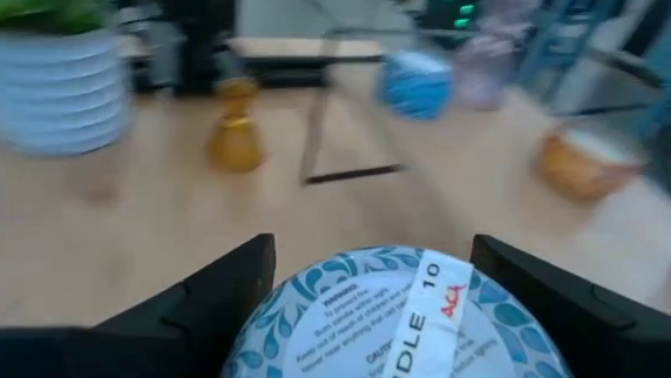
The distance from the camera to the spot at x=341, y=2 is 3.66 m.
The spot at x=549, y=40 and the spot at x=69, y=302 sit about 3.48 m from each other.
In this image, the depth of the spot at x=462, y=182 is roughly 0.25 m.
